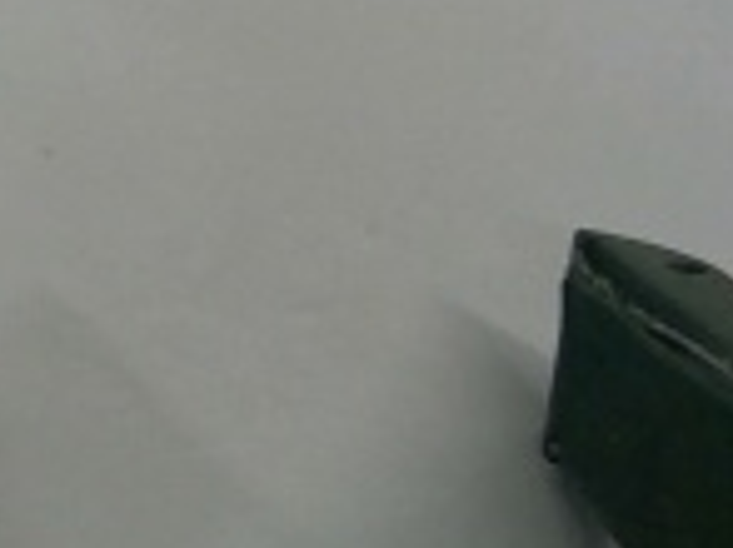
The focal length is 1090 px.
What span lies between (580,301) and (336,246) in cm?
3.5

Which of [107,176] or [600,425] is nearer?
[600,425]

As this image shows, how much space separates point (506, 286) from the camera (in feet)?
0.40

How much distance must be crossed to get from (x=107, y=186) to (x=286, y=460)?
0.04 metres

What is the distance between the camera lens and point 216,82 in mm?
128

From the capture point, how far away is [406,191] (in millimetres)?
125

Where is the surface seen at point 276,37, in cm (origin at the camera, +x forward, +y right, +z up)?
(13.3, -1.1, 2.9)

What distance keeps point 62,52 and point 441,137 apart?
4.6 cm

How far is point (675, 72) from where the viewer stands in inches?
5.51

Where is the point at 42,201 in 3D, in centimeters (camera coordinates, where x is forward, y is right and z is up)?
(11.6, -3.6, 0.8)

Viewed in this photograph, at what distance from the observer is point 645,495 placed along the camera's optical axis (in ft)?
0.28

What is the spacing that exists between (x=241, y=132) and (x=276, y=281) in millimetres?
20

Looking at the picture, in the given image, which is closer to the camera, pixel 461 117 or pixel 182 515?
pixel 182 515

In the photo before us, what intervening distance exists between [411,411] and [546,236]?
0.03 m

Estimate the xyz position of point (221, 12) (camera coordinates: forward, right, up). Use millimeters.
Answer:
(133, -18, 33)

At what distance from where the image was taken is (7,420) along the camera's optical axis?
0.10m

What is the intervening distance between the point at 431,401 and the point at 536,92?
0.04 m

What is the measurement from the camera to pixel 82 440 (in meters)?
0.10

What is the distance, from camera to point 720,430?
76mm

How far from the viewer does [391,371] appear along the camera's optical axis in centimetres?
11.4
